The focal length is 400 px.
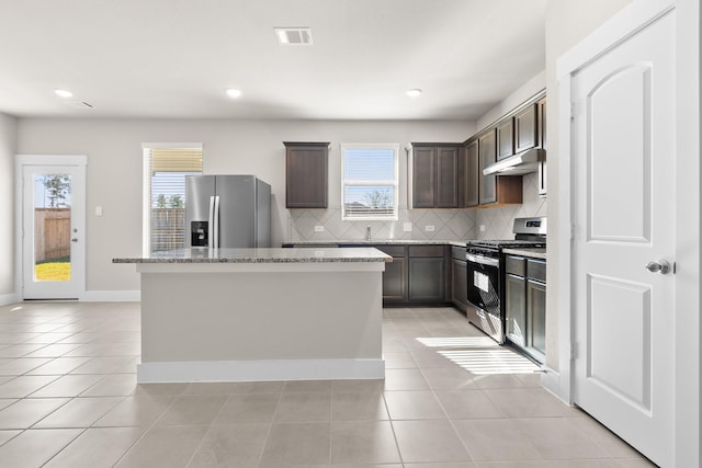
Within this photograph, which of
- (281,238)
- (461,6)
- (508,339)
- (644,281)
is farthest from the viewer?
(281,238)

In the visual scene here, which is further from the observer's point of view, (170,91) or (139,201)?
(139,201)

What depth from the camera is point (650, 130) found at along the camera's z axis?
1.80 m

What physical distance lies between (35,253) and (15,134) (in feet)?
5.62

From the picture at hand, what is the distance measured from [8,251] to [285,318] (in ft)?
17.0

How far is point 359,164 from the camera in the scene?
19.2 feet

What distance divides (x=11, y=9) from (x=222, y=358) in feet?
9.57

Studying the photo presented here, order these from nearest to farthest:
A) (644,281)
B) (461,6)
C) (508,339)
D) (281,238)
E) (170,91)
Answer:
(644,281)
(461,6)
(508,339)
(170,91)
(281,238)

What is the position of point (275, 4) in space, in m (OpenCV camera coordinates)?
(-0.53, -1.61, 2.84)

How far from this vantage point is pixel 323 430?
2.07 m

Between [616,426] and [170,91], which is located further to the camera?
[170,91]

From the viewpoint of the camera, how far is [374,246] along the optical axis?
208 inches

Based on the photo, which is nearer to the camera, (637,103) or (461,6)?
(637,103)

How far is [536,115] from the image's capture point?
3479mm

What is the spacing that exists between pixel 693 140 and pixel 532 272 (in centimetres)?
164

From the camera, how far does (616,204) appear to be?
200cm

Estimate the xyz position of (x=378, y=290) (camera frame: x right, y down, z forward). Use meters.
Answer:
(0.20, 0.40, 2.83)

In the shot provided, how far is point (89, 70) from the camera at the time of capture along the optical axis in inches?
158

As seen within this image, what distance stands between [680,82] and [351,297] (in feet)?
6.79

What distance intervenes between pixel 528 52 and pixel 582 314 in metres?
2.49

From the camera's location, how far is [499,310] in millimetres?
3613

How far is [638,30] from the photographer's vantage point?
1.83 metres

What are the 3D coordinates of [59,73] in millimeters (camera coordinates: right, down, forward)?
(-2963, -1629, 4113)
